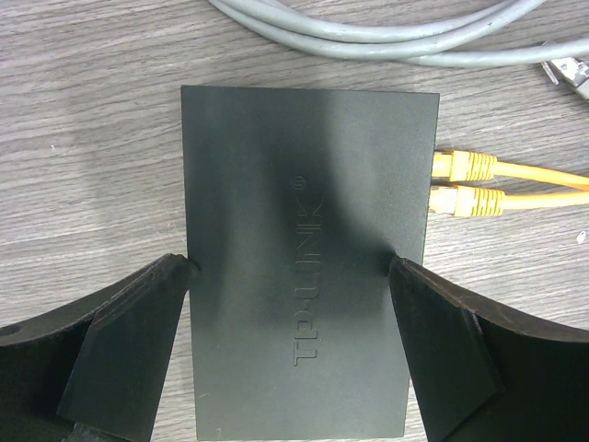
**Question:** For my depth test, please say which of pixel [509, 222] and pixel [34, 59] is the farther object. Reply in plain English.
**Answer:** In this photo, of pixel [509, 222] and pixel [34, 59], the more distant one is pixel [509, 222].

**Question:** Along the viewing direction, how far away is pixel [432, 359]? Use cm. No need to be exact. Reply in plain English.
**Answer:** The camera is separated from pixel [432, 359] by 11cm.

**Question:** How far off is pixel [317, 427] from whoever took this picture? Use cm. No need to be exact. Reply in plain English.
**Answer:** Looking through the camera, pixel [317, 427] is about 17cm away.

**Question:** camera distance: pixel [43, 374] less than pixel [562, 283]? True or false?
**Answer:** True.

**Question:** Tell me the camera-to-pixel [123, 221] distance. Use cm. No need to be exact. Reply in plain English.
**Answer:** In this image, the depth of pixel [123, 221] is roughly 17cm.

